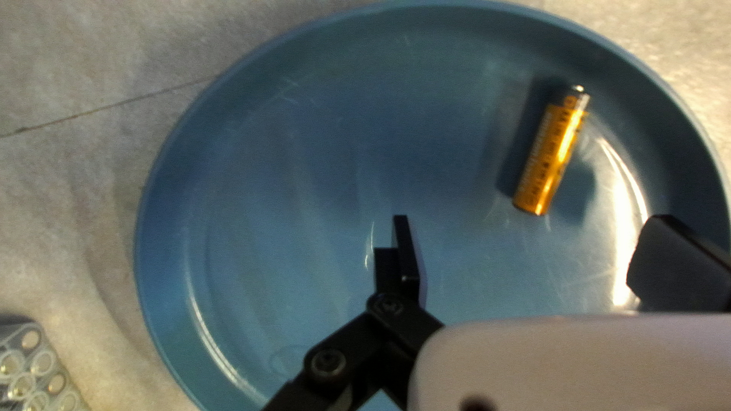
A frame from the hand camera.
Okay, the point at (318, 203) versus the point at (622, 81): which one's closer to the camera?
The point at (622, 81)

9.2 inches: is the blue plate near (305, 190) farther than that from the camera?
Nope

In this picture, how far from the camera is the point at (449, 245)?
7.2 inches

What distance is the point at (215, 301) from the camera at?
8.0 inches

